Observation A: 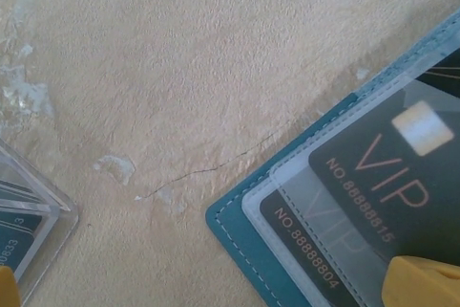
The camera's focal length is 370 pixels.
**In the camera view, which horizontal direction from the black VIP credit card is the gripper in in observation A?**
left

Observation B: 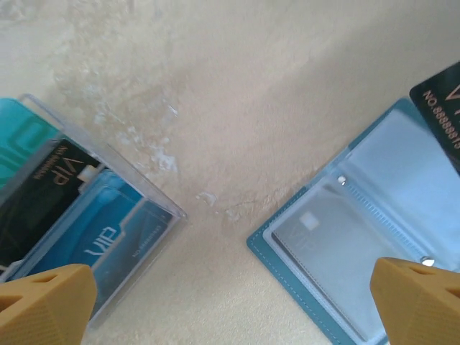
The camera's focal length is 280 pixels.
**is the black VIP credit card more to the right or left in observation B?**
left

